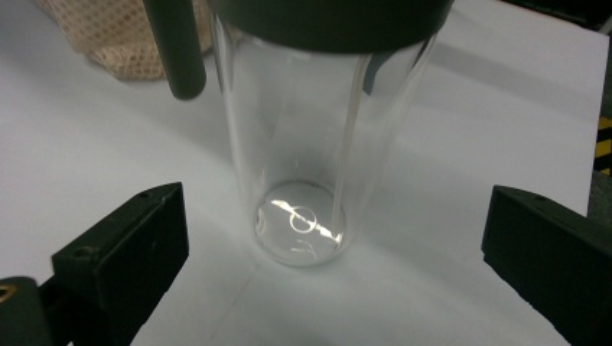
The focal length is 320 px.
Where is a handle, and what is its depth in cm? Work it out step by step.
Position in the image: (181, 58)
Opposite edges: (160, 52), (198, 40)
Size in pixels = √((198 - 160)² + (52 - 40)²) = 40 px
Actual size ≈ 1.4 cm
Depth = focal length · actual size / size in pixels = 320 · 1.4 / 40 = 11.2 cm
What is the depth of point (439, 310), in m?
0.147
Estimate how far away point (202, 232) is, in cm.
16.2
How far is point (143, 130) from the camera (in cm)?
20.1
